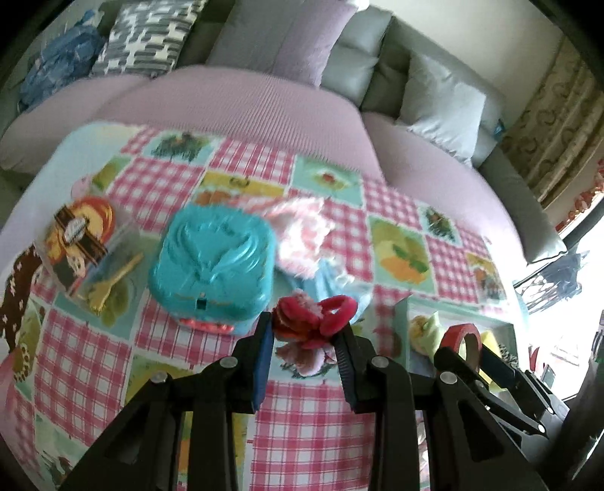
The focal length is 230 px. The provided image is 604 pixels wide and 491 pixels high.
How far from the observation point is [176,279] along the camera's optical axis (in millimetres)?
126

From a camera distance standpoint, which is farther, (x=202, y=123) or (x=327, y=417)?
(x=202, y=123)

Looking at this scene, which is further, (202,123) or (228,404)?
(202,123)

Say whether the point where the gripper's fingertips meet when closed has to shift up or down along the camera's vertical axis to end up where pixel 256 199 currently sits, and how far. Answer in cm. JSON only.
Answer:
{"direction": "up", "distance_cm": 9.6}

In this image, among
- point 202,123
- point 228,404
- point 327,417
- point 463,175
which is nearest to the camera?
point 228,404

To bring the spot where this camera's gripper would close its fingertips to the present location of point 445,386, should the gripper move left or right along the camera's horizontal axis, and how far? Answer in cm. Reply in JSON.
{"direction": "right", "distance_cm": 5.0}

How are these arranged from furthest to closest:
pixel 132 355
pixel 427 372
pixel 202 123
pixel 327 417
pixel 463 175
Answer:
pixel 463 175
pixel 202 123
pixel 427 372
pixel 327 417
pixel 132 355

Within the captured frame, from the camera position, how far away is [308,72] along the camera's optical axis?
0.579 metres

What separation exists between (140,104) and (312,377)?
2.097ft

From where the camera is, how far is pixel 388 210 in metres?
0.368

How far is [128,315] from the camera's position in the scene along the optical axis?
174mm

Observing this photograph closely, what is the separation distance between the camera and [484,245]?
0.444 metres

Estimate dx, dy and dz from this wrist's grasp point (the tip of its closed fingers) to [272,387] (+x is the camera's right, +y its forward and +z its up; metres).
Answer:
(-0.026, 0.055, -0.080)

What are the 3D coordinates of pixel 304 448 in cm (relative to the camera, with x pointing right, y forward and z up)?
(0.3, 16.2, -17.3)

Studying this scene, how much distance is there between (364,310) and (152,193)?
0.300 metres

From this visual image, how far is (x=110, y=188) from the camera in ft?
0.742

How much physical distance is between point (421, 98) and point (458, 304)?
75.6 cm

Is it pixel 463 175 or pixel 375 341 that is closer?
pixel 375 341

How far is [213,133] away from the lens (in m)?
0.358

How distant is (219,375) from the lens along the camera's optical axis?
6.9 centimetres

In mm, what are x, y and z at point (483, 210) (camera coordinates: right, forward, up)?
(594, 570, 161)

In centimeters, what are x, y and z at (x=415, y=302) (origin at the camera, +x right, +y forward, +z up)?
(14.0, 25.7, -5.2)

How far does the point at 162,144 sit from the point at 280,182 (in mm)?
210

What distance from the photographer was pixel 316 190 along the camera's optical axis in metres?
0.335

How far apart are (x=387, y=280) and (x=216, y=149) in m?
0.318

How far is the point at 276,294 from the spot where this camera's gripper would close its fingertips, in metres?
0.108

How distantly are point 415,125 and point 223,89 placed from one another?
0.649 meters
